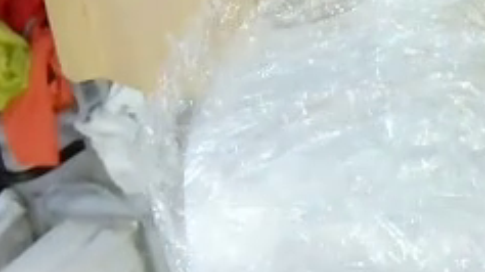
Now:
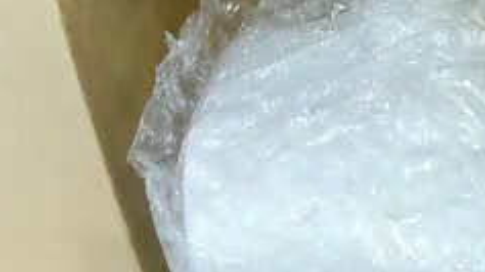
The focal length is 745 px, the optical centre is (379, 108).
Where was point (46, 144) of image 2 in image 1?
out of view
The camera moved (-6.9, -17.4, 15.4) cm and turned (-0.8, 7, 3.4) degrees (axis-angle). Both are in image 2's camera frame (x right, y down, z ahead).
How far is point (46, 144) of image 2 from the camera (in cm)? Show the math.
Match in image 1: out of view, so can't triangulate
Depth by eye: about 14.6 cm
